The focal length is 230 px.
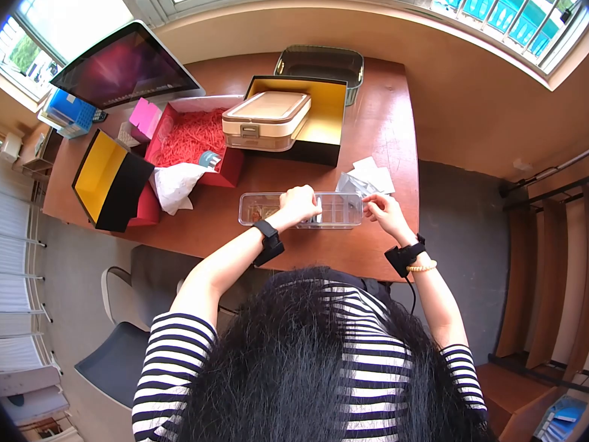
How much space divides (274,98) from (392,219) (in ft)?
1.521

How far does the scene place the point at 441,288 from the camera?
345mm

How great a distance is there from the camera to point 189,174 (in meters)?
0.532

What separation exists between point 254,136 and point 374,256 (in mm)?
412

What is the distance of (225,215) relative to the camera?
2.197 feet

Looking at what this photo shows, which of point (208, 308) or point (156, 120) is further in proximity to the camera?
point (156, 120)

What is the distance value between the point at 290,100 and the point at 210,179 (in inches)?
12.59

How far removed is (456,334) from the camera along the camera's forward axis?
11.29 inches

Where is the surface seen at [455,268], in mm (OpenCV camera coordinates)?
(1071, 321, 1243)

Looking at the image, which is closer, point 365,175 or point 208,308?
point 208,308

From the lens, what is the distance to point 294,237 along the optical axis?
59.6cm

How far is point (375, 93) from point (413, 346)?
0.749 meters

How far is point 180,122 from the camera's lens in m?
0.648

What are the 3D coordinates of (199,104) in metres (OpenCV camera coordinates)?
(-0.298, -0.358, 0.607)

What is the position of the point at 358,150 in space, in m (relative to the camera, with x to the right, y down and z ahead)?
(0.184, -0.202, 0.627)

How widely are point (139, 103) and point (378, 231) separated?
75.6 centimetres

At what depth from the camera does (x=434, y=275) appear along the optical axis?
366 millimetres

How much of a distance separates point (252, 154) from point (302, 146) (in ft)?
0.474

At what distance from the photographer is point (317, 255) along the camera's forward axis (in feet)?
1.938

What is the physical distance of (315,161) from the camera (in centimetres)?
61.5
